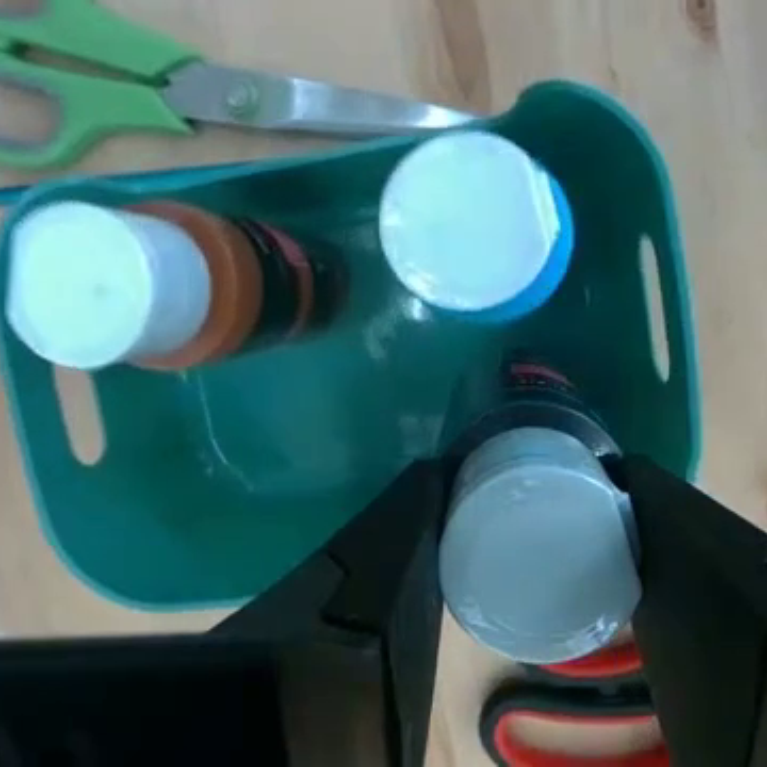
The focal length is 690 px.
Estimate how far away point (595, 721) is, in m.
0.210
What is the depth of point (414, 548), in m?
0.074
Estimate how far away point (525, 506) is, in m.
0.086
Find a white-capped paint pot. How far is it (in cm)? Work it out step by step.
Location: (540, 584)
Opposite edges: (525, 427), (548, 662)
Apparent span = sqrt((548 - 525)^2 + (662 - 427)^2) = 236 px
True span ≈ 3.2 cm
Distance = focal length * true span / apparent span = 690 * 3.2 / 236 = 9.4 cm
